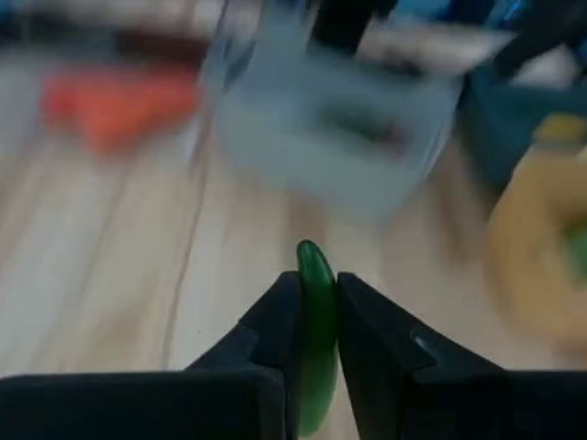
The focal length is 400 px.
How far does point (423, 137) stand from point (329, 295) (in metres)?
0.355

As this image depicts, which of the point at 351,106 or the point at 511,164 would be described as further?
the point at 351,106

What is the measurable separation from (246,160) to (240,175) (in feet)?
0.051

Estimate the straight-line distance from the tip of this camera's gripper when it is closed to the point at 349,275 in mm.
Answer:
11

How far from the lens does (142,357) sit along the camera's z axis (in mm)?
257

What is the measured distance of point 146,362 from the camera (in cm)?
25.6

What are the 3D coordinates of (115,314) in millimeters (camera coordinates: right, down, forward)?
(-124, 66, 271)

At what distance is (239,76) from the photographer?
14.86 inches

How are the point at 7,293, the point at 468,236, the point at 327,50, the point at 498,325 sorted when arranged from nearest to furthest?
the point at 7,293
the point at 498,325
the point at 468,236
the point at 327,50

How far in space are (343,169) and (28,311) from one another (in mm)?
249

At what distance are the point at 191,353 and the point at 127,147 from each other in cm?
20.3

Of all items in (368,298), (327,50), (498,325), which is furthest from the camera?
(327,50)

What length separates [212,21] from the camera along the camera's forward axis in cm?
49.7

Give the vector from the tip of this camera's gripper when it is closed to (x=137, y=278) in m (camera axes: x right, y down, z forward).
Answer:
(-0.123, 0.023, 0.180)

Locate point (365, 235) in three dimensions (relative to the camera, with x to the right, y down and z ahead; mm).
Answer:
(61, 13, 345)

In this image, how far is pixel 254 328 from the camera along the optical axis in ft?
0.237

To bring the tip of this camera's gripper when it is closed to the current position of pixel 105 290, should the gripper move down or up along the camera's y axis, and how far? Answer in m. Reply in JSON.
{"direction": "down", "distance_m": 0.030}

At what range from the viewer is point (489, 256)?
0.352m

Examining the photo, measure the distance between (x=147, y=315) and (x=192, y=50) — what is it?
302mm

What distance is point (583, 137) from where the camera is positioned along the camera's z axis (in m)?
0.456

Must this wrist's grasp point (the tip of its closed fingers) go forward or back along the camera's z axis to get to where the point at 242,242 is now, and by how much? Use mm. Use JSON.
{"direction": "forward", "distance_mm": 212}

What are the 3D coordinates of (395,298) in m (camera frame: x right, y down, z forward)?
(0.080, 0.062, 0.313)

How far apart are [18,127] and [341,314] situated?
38.4 centimetres

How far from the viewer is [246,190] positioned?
0.354m

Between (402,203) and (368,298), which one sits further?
(402,203)

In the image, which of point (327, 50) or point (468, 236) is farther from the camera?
point (327, 50)

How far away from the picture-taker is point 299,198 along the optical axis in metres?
0.358
